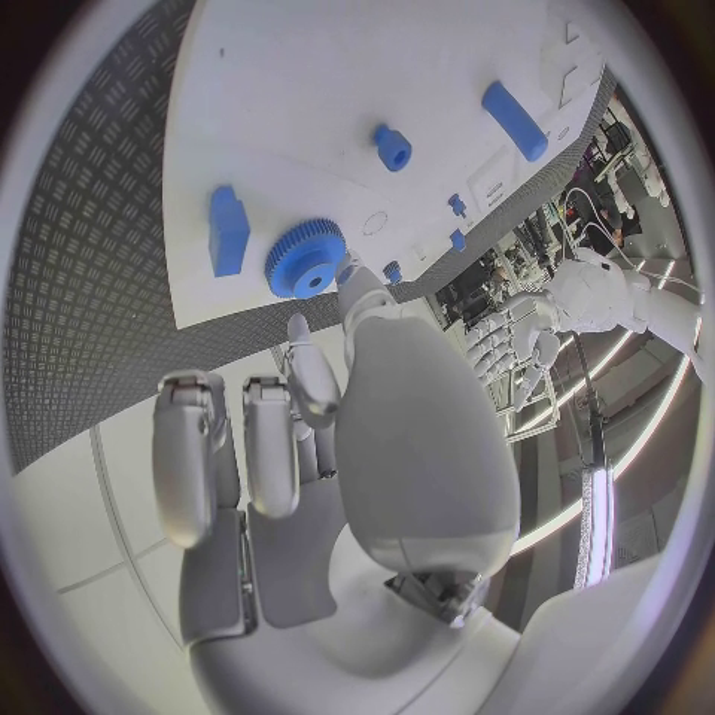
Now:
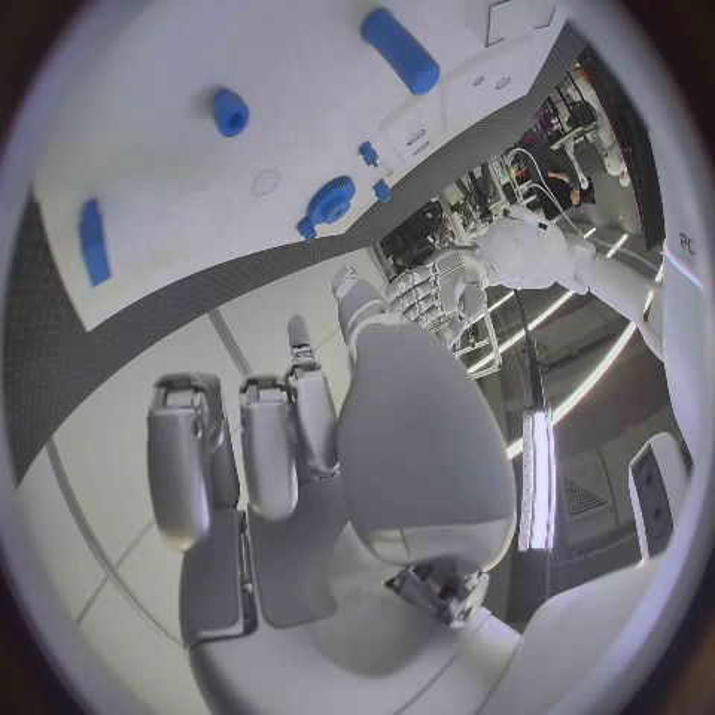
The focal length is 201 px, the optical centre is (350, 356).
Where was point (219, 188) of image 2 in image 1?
[339, 220]
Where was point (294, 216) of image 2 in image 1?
[386, 259]
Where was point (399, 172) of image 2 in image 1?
[475, 221]
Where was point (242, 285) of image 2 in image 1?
[322, 320]
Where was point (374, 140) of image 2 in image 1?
[462, 193]
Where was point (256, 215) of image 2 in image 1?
[358, 253]
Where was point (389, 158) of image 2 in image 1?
[470, 209]
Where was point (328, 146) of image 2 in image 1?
[428, 196]
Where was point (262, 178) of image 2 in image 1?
[374, 218]
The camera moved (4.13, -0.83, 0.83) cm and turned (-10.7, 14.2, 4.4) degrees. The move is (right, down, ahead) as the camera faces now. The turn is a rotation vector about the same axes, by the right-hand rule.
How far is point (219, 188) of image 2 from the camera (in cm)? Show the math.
Same point in image 1: (339, 220)
Lens distortion: too large to triangulate
Depth by eye ≈ 9.6 cm
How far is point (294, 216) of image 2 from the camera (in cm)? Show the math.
Same point in image 1: (386, 259)
Lens distortion: too large to triangulate
Depth by eye ≈ 19.8 cm
